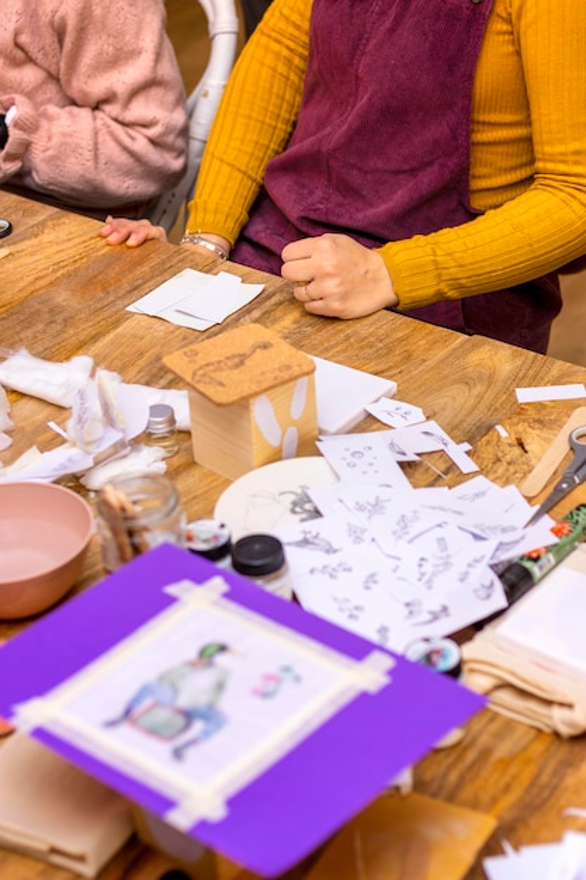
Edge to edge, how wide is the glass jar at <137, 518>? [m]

0.06

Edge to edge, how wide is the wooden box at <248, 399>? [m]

0.10

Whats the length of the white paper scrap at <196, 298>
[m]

0.12

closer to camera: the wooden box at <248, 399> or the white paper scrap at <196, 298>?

wooden box

